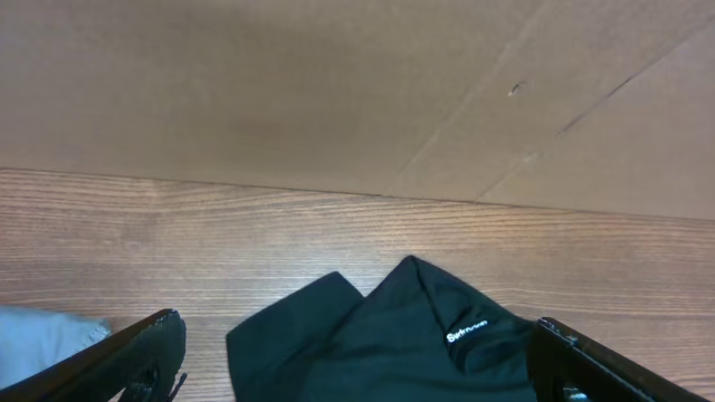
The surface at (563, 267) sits 54.5 centimeters from the camera.
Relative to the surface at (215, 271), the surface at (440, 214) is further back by 11.4 centimeters.
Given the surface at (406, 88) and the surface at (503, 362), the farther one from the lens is the surface at (503, 362).
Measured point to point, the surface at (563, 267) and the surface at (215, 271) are 49.2 centimeters apart.
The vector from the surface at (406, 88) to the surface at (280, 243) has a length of 24.8 centimeters.
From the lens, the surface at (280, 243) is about 45.2 centimeters away.
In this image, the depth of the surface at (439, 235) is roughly 51.6 centimeters.
